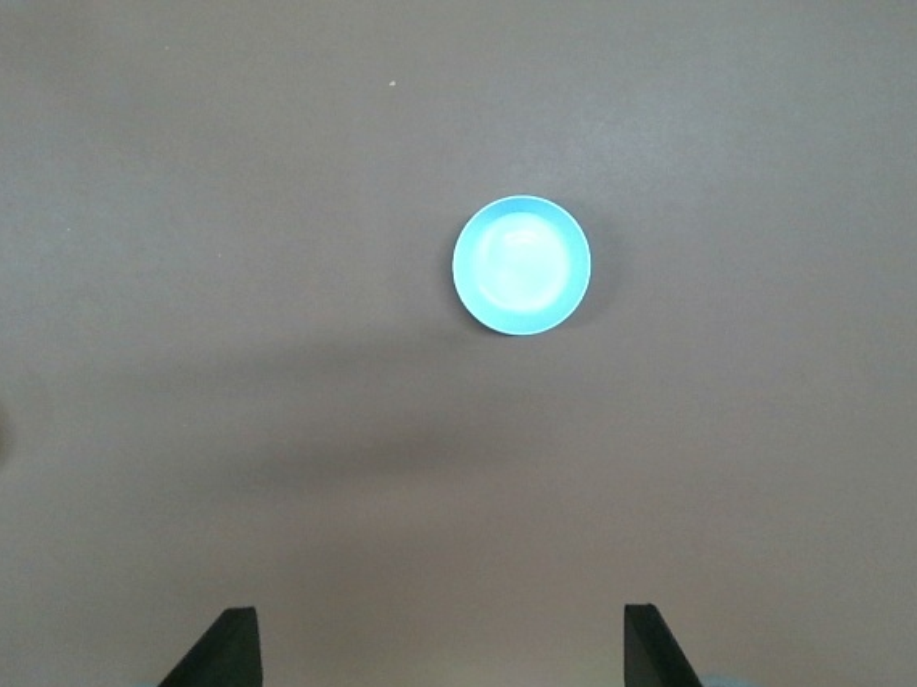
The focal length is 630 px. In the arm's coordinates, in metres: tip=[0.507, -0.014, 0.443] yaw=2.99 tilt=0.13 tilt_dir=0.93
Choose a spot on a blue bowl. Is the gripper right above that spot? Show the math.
Blue bowl: pixel (520, 269)
Where the gripper would land: (495, 344)
Error right in the picture ≈ 0.023 m
Error up in the picture ≈ 0.071 m
Picture right, in the arm's axes = (cos(yaw), sin(yaw)) = (cos(2.99), sin(2.99)) = (-0.989, 0.151)
Picture up, in the arm's axes = (-sin(yaw), cos(yaw)) = (-0.151, -0.989)
Move = error right * picture right + error up * picture up = 0.023 * (-0.989, 0.151) + 0.071 * (-0.151, -0.989) = (-0.033, -0.067) m
Target = tip + move = (0.507, -0.014) + (-0.033, -0.067) = (0.474, -0.081) m
Length of the move = sqrt((-0.033)^2 + (-0.067)^2) = 0.075 m
Lined up (within 0.02 m)? 0.075 >= 0.02, so no
